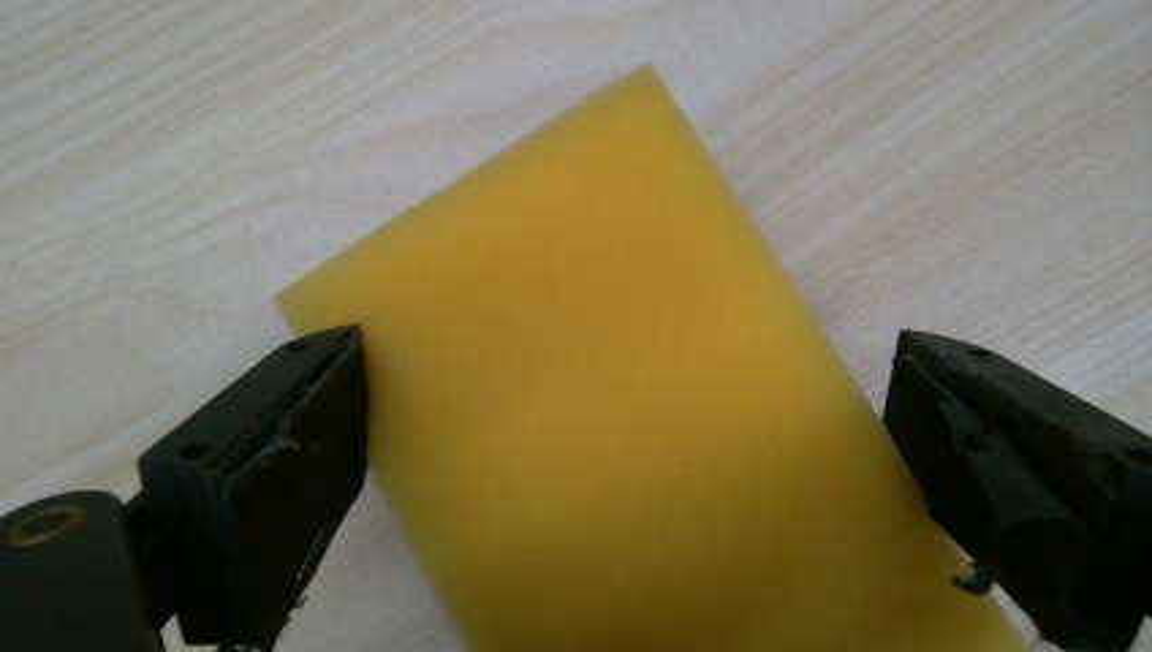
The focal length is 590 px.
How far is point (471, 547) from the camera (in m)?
0.096
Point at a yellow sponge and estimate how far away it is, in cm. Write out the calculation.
Position in the image: (650, 487)
Endpoints: (447, 599), (835, 353)
Apparent size = sqrt((835 - 447)^2 + (599 - 353)^2) = 459 px
True size: about 7.7 cm
Depth = focal length * true size / apparent size = 590 * 7.7 / 459 = 9.9 cm
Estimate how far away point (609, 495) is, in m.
0.094
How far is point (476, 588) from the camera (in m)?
0.096
